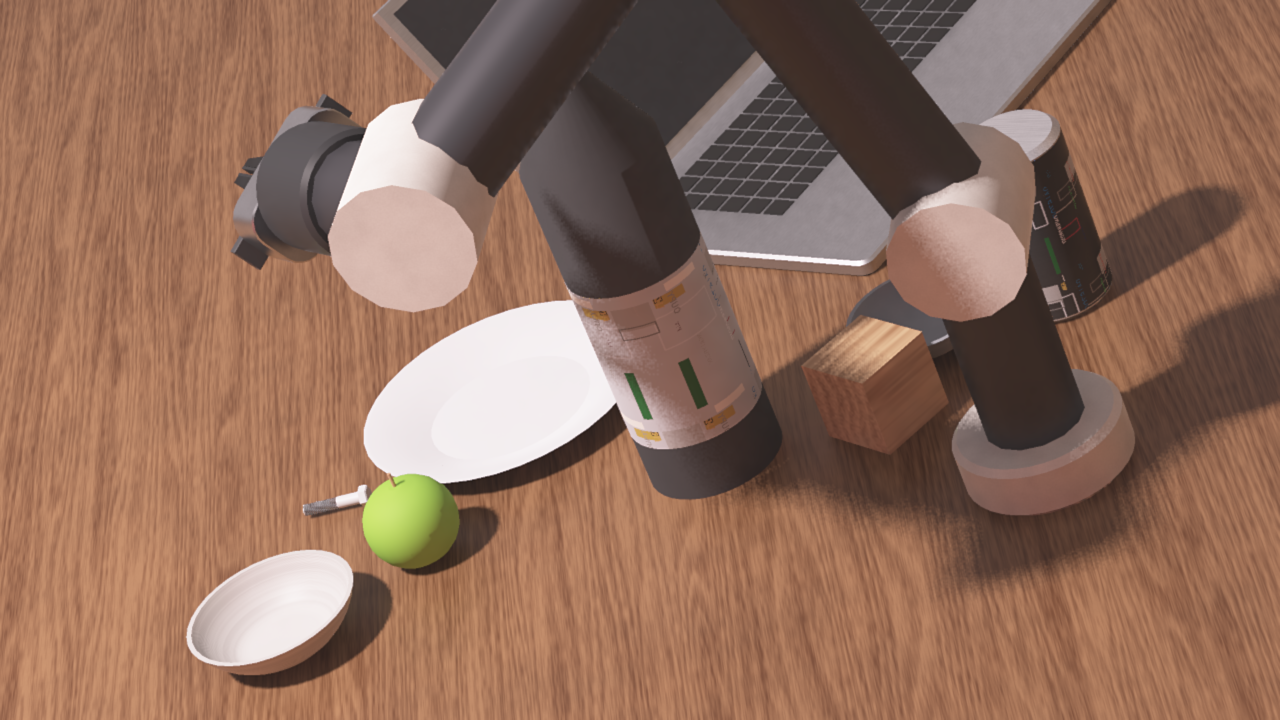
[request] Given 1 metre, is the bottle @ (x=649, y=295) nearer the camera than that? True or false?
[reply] false
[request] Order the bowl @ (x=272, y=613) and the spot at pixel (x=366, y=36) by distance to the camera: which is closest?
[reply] the bowl @ (x=272, y=613)
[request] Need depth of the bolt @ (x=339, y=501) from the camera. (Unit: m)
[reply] 2.70 metres
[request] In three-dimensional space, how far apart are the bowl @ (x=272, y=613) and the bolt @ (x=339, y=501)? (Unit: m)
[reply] 0.11 metres
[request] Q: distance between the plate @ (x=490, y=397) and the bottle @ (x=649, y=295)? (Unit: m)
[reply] 0.29 metres
